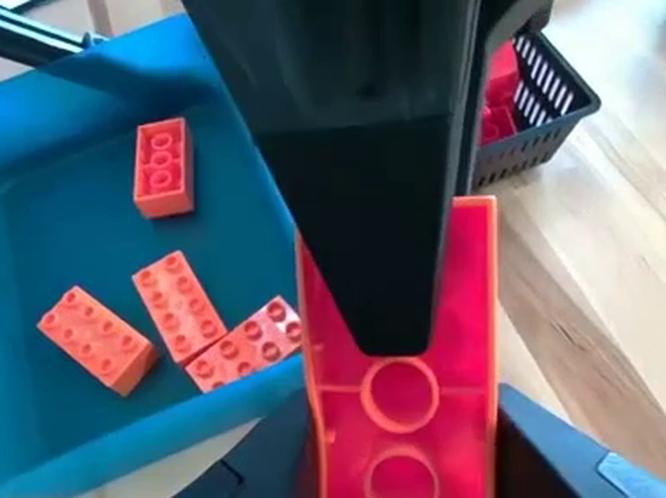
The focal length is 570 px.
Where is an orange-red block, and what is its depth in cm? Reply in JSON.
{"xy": [89, 331], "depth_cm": 30.4}
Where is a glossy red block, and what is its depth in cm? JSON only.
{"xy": [403, 408], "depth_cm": 9.0}
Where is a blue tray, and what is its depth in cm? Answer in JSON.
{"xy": [35, 227], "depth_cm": 37.1}
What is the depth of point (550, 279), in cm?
31.7
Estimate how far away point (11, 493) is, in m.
0.238
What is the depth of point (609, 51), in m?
0.389
